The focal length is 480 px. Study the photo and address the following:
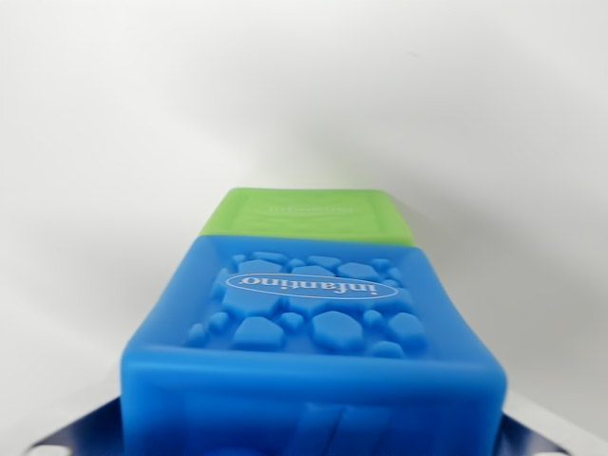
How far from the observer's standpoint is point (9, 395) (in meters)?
0.19

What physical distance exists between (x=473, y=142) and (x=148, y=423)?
0.431 ft

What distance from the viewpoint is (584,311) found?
17.8 cm

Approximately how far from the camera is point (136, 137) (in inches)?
6.28

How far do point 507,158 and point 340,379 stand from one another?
0.12 metres

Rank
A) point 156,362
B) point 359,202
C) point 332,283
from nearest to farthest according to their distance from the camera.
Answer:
point 156,362
point 332,283
point 359,202

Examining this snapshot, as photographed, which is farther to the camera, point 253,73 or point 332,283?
point 253,73

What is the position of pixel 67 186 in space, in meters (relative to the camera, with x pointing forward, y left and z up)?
(0.164, 0.083, 0.015)

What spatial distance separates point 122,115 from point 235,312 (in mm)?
107

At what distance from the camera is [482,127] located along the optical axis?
0.16 m

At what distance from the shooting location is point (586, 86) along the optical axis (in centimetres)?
15.5

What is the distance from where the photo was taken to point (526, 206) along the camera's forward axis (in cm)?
16.6

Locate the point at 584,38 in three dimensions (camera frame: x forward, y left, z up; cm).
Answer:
(15.1, -8.5, 6.0)

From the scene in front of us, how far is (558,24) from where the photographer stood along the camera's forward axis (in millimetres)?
150

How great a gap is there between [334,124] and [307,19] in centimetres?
3.3

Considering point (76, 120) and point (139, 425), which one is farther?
point (76, 120)

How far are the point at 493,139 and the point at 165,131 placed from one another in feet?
0.35

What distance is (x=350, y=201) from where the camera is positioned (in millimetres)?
147

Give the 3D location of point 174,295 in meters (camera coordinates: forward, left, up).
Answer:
(0.082, 0.023, -0.011)

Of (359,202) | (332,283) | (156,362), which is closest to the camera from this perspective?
(156,362)

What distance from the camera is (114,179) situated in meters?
0.16

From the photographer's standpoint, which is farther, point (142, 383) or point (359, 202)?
point (359, 202)
